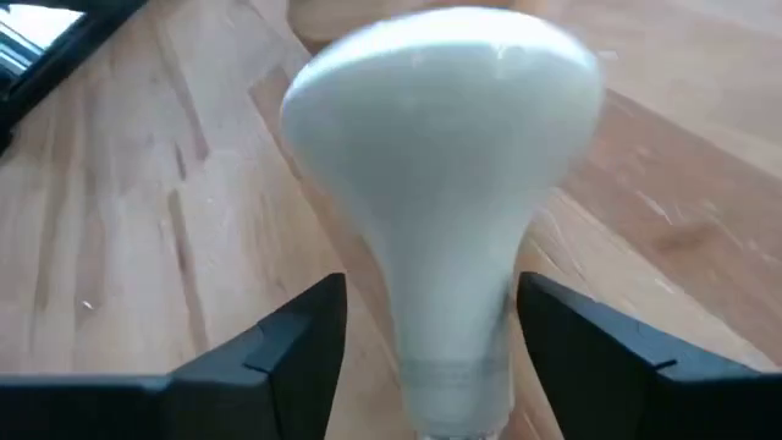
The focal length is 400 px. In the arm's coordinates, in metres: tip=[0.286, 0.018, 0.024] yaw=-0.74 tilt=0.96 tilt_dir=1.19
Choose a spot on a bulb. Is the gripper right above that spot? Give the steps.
Bulb: pixel (441, 110)
Going straight down, the gripper lands at: (435, 288)
Gap right in the image ≈ 0.017 m
Gap up in the image ≈ 0.025 m
Image right, in the arm's axes = (cos(yaw), sin(yaw)) = (cos(-0.74), sin(-0.74)) = (0.738, -0.674)
Image up, in the arm's axes = (-sin(yaw), cos(yaw)) = (0.674, 0.738)
Move = gap right × image right + gap up × image up = 0.017 × (0.738, -0.674) + 0.025 × (0.674, 0.738) = (0.029, 0.007) m
Goal = tip + move = (0.286, 0.018) + (0.029, 0.007) = (0.315, 0.025) m
Distance to move = √(0.029² + 0.007²) = 0.030 m
Lined up (within 0.02 m)? 0.030 ≥ 0.02, so no
